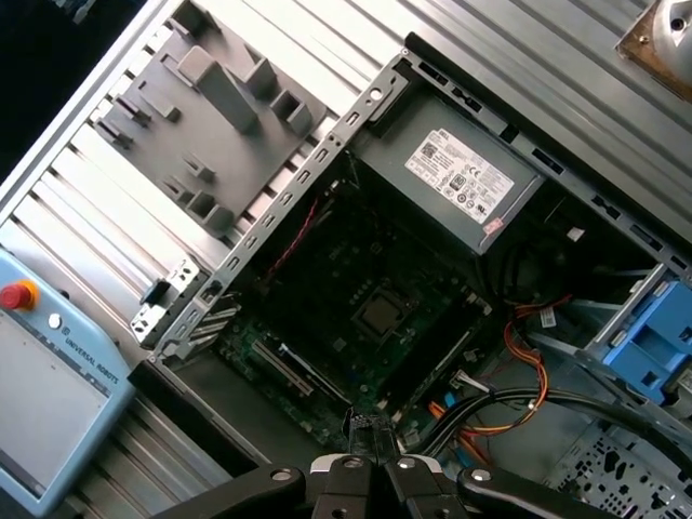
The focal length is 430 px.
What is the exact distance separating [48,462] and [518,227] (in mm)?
620

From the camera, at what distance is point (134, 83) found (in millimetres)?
530

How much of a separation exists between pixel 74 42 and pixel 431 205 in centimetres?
145.2

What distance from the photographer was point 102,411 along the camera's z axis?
1.610 feet

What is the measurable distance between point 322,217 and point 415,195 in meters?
0.17

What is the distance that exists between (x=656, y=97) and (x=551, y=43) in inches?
5.23

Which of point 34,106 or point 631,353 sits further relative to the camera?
point 34,106

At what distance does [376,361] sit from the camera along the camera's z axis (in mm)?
481

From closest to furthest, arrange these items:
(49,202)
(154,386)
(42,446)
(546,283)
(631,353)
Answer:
(631,353) → (154,386) → (546,283) → (42,446) → (49,202)

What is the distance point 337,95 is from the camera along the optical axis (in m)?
0.51

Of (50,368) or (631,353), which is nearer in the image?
(631,353)

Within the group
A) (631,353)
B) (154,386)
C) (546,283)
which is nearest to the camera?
(631,353)

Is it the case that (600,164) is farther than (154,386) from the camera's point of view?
Yes

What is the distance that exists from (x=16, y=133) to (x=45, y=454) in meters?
1.19

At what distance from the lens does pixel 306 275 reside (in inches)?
19.40

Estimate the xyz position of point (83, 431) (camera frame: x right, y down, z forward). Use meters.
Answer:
(-0.309, 0.197, 0.497)

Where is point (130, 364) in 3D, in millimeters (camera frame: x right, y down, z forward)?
(-259, 120, 508)

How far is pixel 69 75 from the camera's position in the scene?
133.6 cm

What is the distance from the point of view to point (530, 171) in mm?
335

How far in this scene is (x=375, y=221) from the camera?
0.49 m

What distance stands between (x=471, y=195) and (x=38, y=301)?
0.50 meters

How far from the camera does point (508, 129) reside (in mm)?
329

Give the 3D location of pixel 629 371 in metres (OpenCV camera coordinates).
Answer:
(0.208, 0.078, 0.310)
